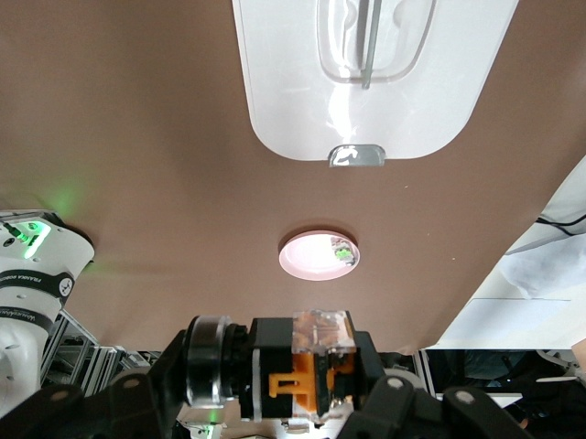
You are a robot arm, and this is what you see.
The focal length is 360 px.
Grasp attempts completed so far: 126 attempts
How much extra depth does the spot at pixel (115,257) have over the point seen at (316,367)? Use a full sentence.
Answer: The range offset of the spot at pixel (115,257) beyond the point seen at (316,367) is 72 cm.
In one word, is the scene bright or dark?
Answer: Bright
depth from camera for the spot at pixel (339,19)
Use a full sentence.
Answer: Looking through the camera, the spot at pixel (339,19) is about 30 cm away.
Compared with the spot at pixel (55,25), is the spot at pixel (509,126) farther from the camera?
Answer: yes
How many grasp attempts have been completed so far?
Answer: A total of 126 attempts have been completed so far.
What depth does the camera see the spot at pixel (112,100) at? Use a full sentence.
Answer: From the viewpoint of this photo, the spot at pixel (112,100) is 52 cm away.
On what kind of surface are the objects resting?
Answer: The objects are resting on a smooth brown surface.
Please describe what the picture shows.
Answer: The picture shows a dark gripper with an orange part above a brown surface that holds a white tray-like object and a small round pinkish item, with part of a white robot arm on the left.
